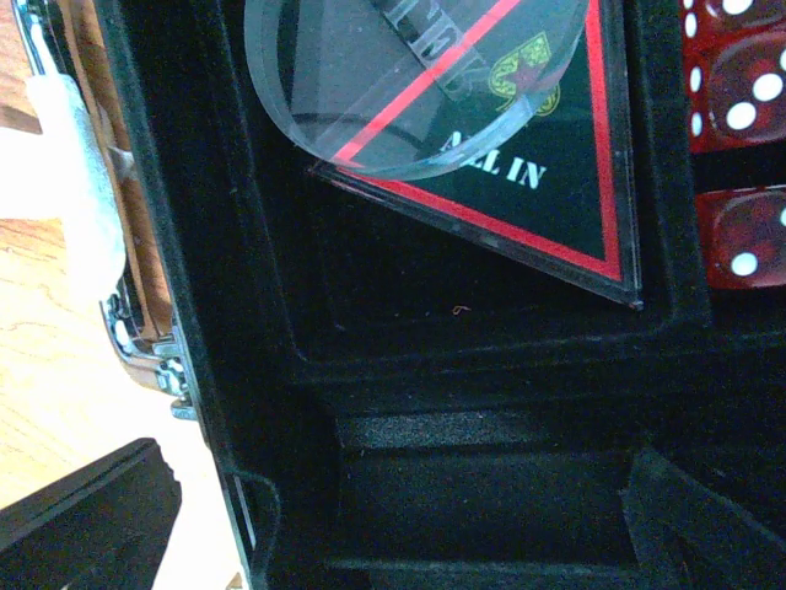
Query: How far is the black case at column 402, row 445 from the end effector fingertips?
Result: Approximately 0.02 metres.
